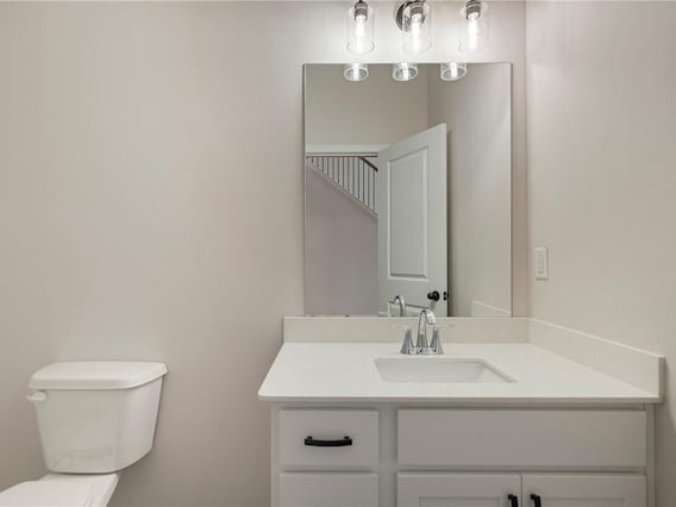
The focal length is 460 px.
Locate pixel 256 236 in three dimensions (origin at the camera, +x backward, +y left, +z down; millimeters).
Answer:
(-1741, 313, -66)

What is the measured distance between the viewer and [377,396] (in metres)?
1.07

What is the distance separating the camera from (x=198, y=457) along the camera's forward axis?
173 centimetres

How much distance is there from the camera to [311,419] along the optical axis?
109 cm

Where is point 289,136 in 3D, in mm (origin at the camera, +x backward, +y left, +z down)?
(-1750, 186, -449)

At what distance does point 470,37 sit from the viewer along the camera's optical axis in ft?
5.53

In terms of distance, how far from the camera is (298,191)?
1747 millimetres

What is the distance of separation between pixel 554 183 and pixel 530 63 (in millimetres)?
515

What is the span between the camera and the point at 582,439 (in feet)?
3.54

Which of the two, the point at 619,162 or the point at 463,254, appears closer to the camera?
the point at 619,162

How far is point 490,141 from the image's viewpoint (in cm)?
175

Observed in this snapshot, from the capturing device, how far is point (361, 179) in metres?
1.76

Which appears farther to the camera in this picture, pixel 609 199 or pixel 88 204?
pixel 88 204

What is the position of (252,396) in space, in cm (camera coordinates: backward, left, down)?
(-174, 33, 55)

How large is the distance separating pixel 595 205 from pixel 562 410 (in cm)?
58

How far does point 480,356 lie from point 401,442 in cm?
55

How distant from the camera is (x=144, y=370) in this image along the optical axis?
161 cm

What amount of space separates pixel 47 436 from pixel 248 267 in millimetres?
887

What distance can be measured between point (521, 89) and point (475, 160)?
0.32 m

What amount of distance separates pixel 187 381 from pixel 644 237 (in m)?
1.54
